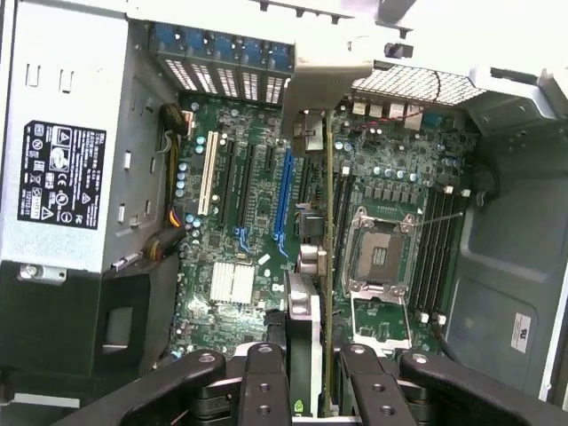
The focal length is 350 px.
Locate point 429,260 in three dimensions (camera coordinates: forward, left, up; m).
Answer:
(0.391, -0.165, -0.048)

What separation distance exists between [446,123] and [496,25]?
139 millimetres

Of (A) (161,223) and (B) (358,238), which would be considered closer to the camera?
(A) (161,223)

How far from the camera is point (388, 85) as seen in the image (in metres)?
0.316

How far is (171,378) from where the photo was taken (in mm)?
89

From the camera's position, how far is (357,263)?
0.386 meters

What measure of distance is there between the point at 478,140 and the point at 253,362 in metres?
0.384

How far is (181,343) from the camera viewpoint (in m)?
0.379

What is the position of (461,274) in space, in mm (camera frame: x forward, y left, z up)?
(386, -199, -64)

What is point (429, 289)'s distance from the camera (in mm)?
393

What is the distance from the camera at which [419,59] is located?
0.227 m

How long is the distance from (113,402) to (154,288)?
207mm

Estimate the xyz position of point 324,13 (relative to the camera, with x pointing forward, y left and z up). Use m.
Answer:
(0.381, -0.045, 0.224)

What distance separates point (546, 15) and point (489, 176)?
0.214 metres

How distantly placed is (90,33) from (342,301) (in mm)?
329

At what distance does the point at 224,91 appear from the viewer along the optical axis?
1.112ft

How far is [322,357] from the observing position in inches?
4.92

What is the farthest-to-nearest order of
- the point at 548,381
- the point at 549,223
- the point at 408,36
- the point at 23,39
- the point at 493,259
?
the point at 408,36 > the point at 493,259 > the point at 549,223 > the point at 548,381 > the point at 23,39

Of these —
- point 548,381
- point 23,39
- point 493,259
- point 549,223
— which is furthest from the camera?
point 493,259

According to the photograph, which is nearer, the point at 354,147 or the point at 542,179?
the point at 542,179

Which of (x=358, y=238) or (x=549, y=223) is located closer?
(x=549, y=223)

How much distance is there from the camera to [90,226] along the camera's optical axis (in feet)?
0.736

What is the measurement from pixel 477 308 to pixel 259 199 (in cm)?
25.1
